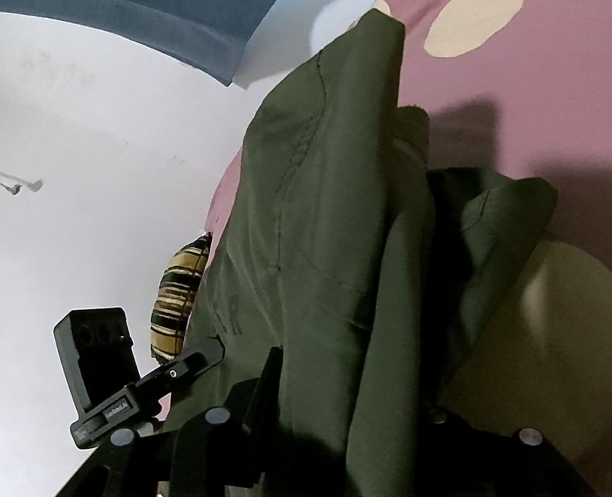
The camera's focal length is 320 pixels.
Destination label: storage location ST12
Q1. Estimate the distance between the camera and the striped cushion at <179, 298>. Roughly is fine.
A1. 82 centimeters

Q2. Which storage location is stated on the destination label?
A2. Storage location ST12

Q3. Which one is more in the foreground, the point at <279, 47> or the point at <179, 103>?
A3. The point at <279, 47>

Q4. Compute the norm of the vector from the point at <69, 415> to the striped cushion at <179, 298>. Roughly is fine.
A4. 81 centimeters

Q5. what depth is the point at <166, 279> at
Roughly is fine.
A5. 86 centimeters

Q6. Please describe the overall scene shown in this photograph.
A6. A folded or bunched garment-like cloth fills the centre of the view, in front of a spotted fabric surface. Parts of a black mechanical gripper appear along the lower edge and at the left. A pale wall and a hanging piece of fabric are visible in the upper left.

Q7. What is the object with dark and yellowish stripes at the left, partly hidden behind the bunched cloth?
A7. It appears to be a cushion or pillow.

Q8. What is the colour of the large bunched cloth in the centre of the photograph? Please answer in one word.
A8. Green

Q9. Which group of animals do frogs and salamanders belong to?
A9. Frogs and salamanders are amphibians.

